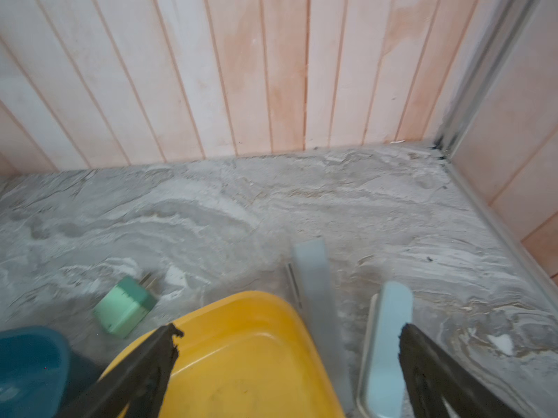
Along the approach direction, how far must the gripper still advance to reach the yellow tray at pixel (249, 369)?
74 mm
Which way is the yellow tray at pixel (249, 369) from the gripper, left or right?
left
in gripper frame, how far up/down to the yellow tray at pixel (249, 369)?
down 144 mm
